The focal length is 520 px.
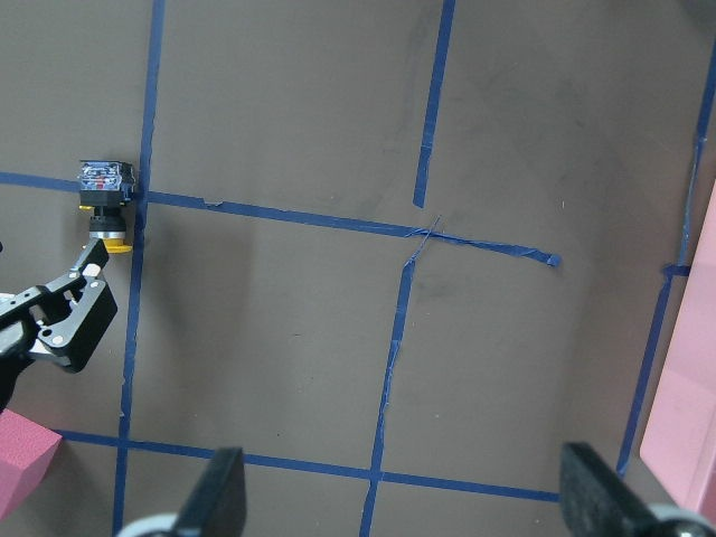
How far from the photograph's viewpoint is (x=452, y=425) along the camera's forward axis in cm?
49.3

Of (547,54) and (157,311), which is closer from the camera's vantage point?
(547,54)

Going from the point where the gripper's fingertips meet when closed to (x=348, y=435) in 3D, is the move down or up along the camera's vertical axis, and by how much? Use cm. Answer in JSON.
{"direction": "down", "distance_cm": 10.0}

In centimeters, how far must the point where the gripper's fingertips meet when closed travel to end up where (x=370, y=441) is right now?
35.1

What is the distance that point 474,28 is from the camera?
0.436 m

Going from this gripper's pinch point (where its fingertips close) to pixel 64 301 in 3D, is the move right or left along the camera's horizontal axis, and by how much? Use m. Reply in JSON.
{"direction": "left", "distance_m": 0.209}

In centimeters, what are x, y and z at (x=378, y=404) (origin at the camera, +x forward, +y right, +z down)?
(48.9, 1.8, 12.6)

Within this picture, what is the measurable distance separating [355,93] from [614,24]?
0.741 ft

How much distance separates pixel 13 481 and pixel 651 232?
0.593 m

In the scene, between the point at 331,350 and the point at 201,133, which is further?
the point at 331,350

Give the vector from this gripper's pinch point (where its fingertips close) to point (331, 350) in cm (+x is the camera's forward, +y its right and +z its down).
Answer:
(32.0, -3.8, 1.7)

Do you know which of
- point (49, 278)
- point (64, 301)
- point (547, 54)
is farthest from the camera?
point (49, 278)

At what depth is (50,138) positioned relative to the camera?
45.0 cm

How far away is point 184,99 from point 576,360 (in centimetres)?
42.3

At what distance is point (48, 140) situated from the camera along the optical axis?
0.450 meters

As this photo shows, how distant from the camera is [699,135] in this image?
1.480ft

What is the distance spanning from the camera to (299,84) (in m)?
0.443

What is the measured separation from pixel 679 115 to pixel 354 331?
1.122 ft

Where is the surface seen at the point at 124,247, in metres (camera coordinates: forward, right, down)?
(0.440, -0.199, -0.019)

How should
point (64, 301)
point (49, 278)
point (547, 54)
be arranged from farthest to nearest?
point (49, 278) > point (547, 54) > point (64, 301)

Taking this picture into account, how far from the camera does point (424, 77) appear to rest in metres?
0.442

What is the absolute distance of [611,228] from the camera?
46.4 cm

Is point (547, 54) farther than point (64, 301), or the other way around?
point (547, 54)

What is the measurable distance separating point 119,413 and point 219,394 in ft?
0.321

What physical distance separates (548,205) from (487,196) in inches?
2.18

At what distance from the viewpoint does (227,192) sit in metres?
0.458

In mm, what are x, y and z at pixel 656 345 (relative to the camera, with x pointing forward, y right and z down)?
(481, 276, 69)
